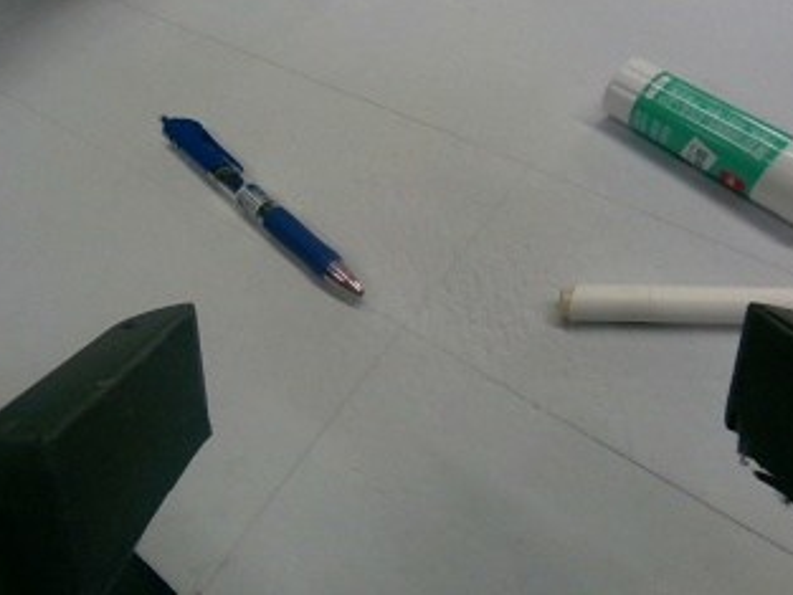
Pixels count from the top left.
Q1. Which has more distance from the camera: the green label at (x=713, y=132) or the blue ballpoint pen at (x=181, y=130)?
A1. the blue ballpoint pen

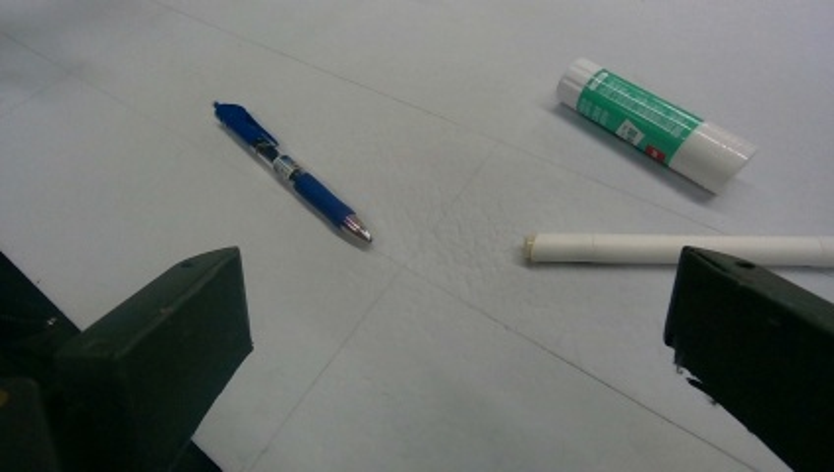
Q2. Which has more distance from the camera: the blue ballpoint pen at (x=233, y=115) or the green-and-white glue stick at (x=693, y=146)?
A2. the blue ballpoint pen

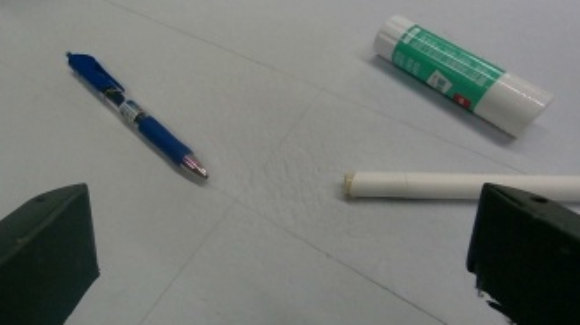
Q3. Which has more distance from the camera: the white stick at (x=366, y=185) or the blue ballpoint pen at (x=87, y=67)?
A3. the blue ballpoint pen

